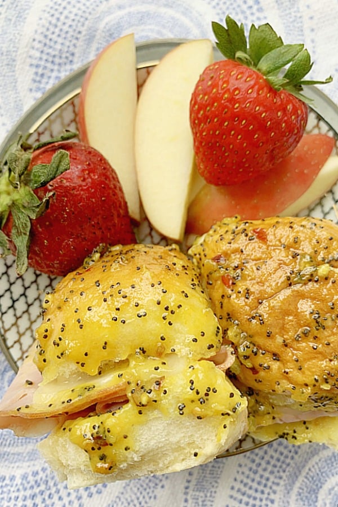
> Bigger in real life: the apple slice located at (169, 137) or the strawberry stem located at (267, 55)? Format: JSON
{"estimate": "apple slice"}
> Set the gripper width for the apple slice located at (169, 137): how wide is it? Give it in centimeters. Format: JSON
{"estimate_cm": 2.0}
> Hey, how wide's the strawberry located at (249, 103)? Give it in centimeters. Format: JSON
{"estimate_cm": 3.8}
